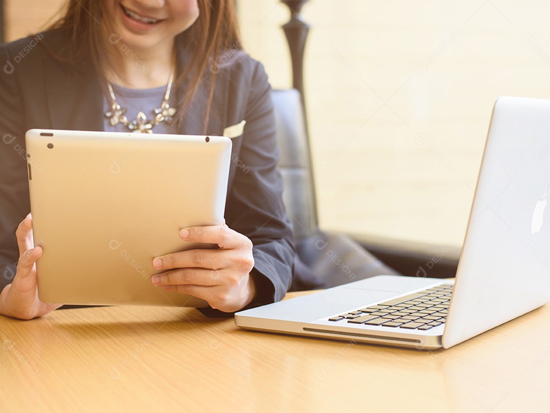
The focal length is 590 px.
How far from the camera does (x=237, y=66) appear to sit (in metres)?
1.36

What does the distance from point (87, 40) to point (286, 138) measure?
64 centimetres

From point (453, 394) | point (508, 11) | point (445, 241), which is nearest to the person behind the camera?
point (453, 394)

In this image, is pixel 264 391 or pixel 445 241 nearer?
pixel 264 391

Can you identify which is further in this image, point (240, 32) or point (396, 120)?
point (396, 120)

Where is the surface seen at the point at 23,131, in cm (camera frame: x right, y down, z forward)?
(-52, -15, 122)

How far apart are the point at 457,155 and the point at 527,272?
2.06m

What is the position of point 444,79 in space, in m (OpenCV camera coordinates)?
(0.76, -0.57, 2.63)

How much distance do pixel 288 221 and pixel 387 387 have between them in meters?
0.70

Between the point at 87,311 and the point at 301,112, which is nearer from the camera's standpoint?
the point at 87,311

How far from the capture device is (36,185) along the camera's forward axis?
690mm

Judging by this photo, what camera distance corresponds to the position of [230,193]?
1263mm

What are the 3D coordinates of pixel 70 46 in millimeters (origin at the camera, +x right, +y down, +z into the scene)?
(-435, -340, 1252)

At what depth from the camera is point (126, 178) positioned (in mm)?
683

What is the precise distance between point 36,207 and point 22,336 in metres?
0.17

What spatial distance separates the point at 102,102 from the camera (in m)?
1.21

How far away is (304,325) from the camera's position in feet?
2.28

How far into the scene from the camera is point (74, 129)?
1.19 metres

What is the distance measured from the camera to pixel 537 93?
2.15 m

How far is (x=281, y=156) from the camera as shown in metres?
1.68

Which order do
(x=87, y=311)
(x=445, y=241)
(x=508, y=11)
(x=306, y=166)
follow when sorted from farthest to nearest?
(x=445, y=241), (x=508, y=11), (x=306, y=166), (x=87, y=311)

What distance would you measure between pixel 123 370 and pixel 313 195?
125 centimetres

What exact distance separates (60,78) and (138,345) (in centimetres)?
72
